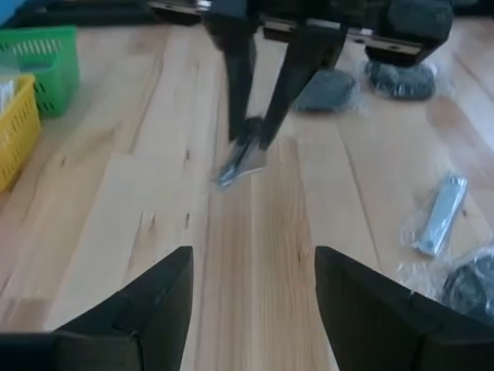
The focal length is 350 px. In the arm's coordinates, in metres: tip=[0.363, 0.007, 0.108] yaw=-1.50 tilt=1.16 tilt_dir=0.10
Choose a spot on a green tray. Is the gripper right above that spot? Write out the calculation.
Green tray: pixel (44, 47)
Where the gripper would land: below the image
Gap right in the image ≈ -0.234 m
Gap up in the image ≈ 0.361 m
Image right, in the arm's axes = (cos(yaw), sin(yaw)) = (cos(-1.50), sin(-1.50)) = (0.071, -0.997)
Image up, in the arm's axes = (-sin(yaw), cos(yaw)) = (0.997, 0.071)
Move = gap right × image right + gap up × image up = -0.234 × (0.071, -0.997) + 0.361 × (0.997, 0.071) = (0.343, 0.259) m
Goal = tip + move = (0.363, 0.007) + (0.343, 0.259) = (0.706, 0.266) m
Length of the move = √(0.343² + 0.259²) = 0.430 m
Lined up (within 0.02 m)? 0.430 ≥ 0.02, so no
